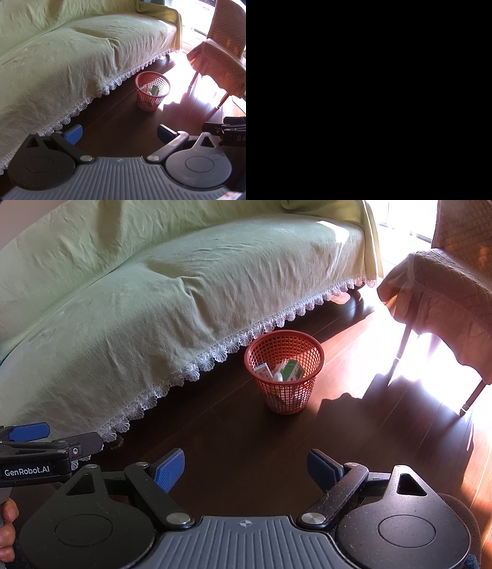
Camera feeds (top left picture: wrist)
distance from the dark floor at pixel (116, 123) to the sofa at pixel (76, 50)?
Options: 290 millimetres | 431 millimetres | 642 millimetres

431 millimetres

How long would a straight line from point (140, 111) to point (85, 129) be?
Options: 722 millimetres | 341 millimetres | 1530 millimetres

341 millimetres

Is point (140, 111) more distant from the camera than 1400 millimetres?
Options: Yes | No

No

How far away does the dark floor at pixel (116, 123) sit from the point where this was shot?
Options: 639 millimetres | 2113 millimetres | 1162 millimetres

639 millimetres

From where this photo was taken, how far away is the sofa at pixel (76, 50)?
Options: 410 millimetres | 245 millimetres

410 millimetres

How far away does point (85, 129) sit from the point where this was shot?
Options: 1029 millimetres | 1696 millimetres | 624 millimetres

624 millimetres

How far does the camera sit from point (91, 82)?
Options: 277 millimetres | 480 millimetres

480 millimetres

